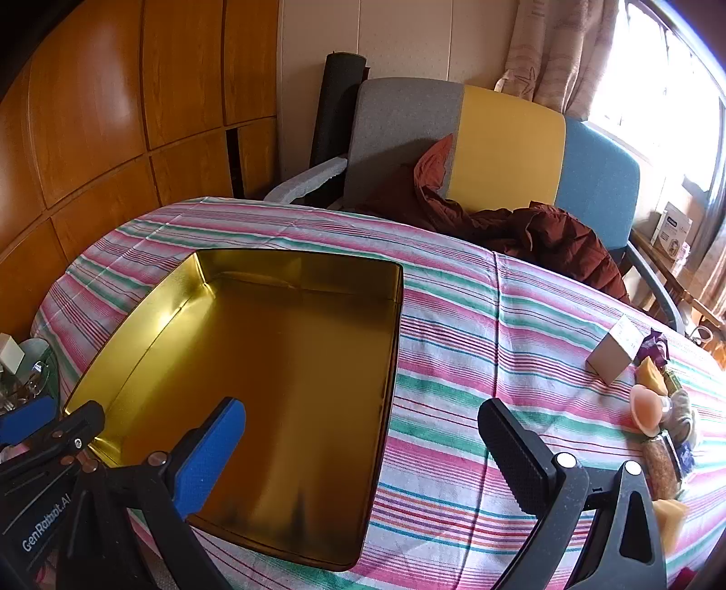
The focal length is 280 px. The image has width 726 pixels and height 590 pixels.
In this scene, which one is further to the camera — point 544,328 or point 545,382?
point 544,328

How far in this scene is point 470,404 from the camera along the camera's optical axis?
0.225 meters

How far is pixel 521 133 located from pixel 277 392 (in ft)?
3.283

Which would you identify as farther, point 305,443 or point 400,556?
point 305,443

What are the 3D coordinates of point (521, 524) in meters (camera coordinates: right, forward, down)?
(0.122, 0.141, 0.158)

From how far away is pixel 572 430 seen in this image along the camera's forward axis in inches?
7.78

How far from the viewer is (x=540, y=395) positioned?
231 mm

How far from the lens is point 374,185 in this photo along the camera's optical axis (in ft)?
3.053

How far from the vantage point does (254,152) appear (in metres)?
1.022

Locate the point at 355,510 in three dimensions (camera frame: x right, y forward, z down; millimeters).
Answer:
(-3, 162, 135)

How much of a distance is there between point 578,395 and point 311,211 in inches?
20.55

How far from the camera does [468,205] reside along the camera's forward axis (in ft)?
2.784

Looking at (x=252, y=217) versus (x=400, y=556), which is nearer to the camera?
(x=400, y=556)

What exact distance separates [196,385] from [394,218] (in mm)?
642

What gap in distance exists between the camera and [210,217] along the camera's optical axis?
0.510m

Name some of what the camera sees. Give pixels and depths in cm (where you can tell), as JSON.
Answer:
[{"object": "dark red jacket", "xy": [543, 240], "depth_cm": 52.6}, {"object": "striped tablecloth", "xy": [499, 344], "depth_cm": 28.1}, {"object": "small cardboard box", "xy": [613, 354]}]

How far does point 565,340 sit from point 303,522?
1.142 ft

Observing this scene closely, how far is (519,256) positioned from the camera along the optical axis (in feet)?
1.882
